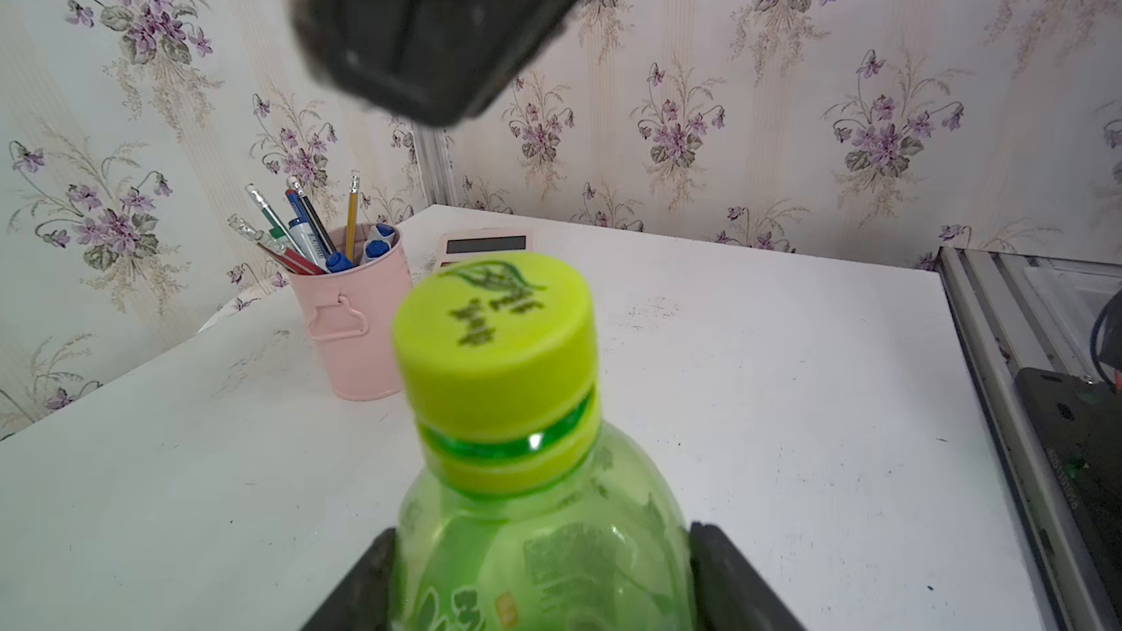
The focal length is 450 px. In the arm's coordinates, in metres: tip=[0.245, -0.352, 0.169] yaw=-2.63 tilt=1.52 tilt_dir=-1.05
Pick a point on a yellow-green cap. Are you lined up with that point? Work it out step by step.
Yellow-green cap: at (495, 343)
Going straight down, the gripper lands at: (553, 548)
Gap right in the picture ≈ -0.005 m
Gap up in the picture ≈ -0.006 m, ignoring height (the point only appears above the landing spot because of the viewpoint)
Picture right, in the arm's axes = (cos(yaw), sin(yaw)) = (cos(-2.63), sin(-2.63)) = (-0.872, -0.490)
Picture up, in the arm's axes = (-sin(yaw), cos(yaw)) = (0.490, -0.872)
Move = gap right × picture right + gap up × picture up = -0.005 × (-0.872, -0.490) + (-0.006) × (0.490, -0.872) = (0.001, 0.008) m
New position = tip + move = (0.245, -0.352) + (0.001, 0.008) = (0.246, -0.344) m
Length of the move = √(0.001² + 0.008²) = 0.008 m
Lined up (within 0.02 m)? 0.008 < 0.02, so yes
